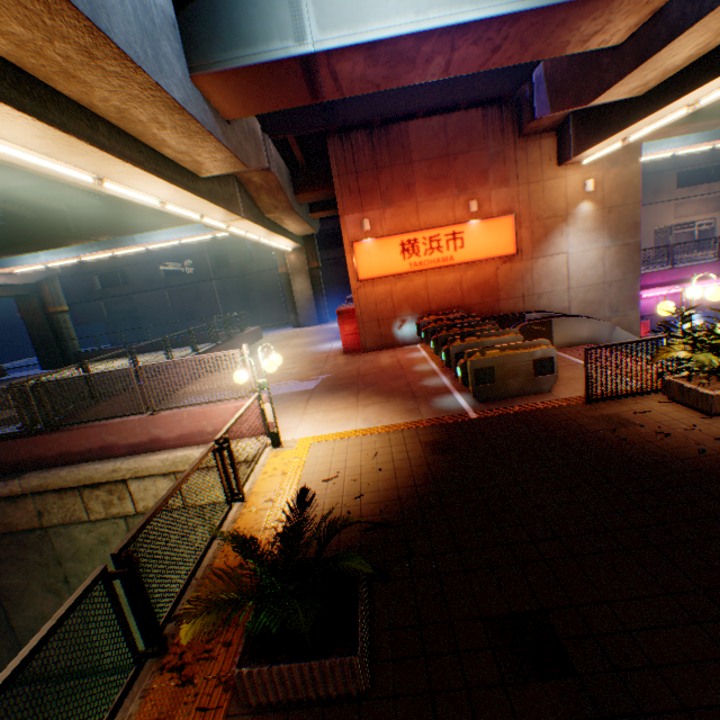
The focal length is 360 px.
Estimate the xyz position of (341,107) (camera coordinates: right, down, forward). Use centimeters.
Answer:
(-73, -987, 1407)

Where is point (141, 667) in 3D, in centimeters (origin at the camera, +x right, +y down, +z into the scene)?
(-214, 301, 353)

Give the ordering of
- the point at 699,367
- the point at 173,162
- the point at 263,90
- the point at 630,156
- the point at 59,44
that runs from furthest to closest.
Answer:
the point at 630,156, the point at 173,162, the point at 263,90, the point at 699,367, the point at 59,44

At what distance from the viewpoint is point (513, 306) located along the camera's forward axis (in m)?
15.7

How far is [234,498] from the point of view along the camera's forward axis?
5969 mm

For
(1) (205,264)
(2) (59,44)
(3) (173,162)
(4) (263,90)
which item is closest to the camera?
(2) (59,44)

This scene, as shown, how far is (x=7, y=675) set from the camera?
7.86 feet

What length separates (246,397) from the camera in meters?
8.38

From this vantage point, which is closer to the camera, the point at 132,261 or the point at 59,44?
the point at 59,44

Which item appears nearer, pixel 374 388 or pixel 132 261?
pixel 374 388

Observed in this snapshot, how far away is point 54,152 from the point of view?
6125 millimetres

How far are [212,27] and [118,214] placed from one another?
48.4ft

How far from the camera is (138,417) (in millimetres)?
8578

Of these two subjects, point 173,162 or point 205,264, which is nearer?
point 173,162

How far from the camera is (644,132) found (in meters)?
10.9

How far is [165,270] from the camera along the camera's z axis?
132ft

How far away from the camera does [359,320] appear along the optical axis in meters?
15.9

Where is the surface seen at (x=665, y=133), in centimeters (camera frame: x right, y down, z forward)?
(1521, -1129, 1792)

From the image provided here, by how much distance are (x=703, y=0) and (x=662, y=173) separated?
41.5 metres

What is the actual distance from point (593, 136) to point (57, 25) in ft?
46.6

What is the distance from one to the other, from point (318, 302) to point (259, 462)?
22857 mm

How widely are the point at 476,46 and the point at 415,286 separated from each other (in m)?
8.56

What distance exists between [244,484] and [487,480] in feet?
13.9
